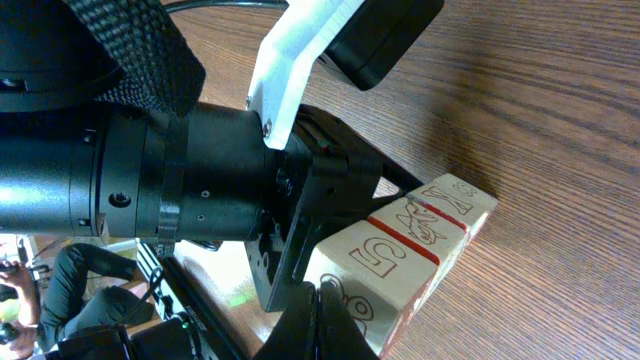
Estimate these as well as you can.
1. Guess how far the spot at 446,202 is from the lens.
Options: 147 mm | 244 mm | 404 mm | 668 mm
147 mm
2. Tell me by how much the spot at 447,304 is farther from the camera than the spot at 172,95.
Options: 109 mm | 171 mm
109 mm
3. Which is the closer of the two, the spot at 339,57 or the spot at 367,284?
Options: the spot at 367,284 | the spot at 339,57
the spot at 367,284
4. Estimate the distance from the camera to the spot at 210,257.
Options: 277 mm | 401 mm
401 mm
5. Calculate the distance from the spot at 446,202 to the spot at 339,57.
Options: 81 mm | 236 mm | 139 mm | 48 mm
81 mm
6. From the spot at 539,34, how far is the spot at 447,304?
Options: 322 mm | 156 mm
156 mm
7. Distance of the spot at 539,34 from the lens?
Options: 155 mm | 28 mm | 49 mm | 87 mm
155 mm
